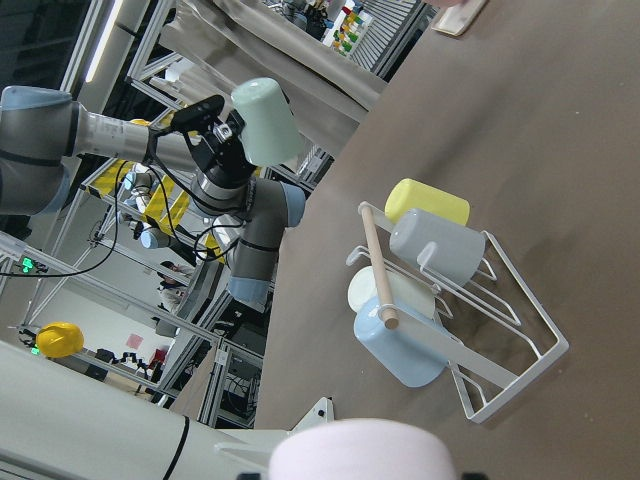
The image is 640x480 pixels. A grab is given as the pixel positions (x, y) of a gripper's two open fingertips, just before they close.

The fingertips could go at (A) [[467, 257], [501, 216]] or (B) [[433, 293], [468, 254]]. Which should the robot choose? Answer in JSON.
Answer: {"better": "B", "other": "misses"}

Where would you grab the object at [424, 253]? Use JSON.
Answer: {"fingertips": [[428, 291], [470, 248]]}

